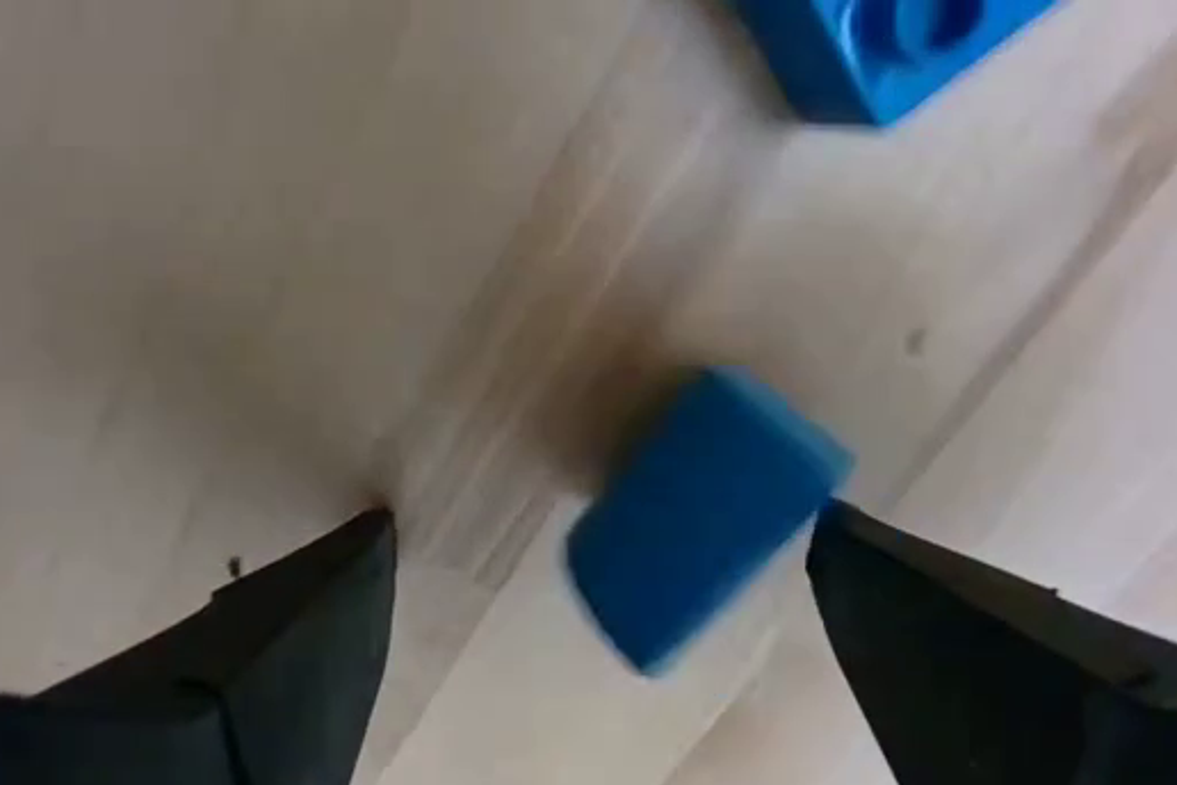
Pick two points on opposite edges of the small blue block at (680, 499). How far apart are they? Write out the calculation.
True size ≈ 2.1 cm
Edges: (634, 453), (755, 574)
Size in the image = √((755 − 634)² + (574 − 453)²) = 171 px
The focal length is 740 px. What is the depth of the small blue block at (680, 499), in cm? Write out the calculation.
Distance = focal length × true size ÷ size in the image = 740 × 2.1 ÷ 171 = 9.1 cm
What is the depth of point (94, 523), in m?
0.098
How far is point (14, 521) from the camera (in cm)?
9.6
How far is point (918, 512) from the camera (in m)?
0.110
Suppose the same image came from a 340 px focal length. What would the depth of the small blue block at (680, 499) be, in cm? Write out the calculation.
Distance = focal length × true size ÷ size in the image = 340 × 2.1 ÷ 171 = 4.2 cm
